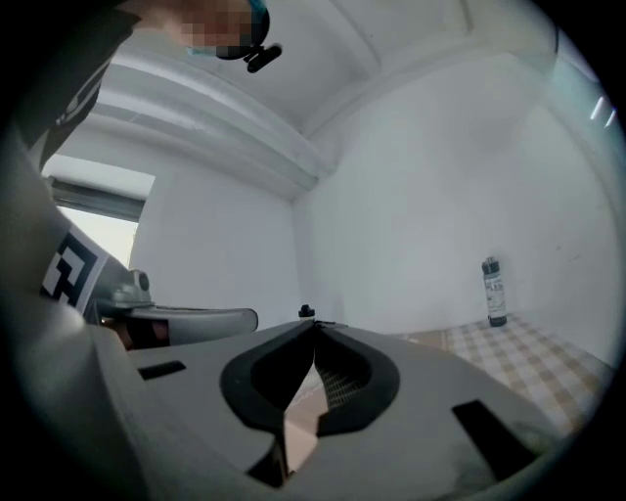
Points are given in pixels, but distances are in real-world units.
The vector from pixel (288, 294) to pixel (252, 255) has a length of 384 millimeters.
The estimated depth of pixel (408, 297) from the camera is 571 millimeters.
Of pixel (252, 255) and pixel (414, 282), the shallower in depth is pixel (414, 282).
From where the picture was taken, pixel (288, 294) is about 1060 millimeters away.
Relative to the camera, pixel (403, 264) sits at a depth of 608 millimeters.
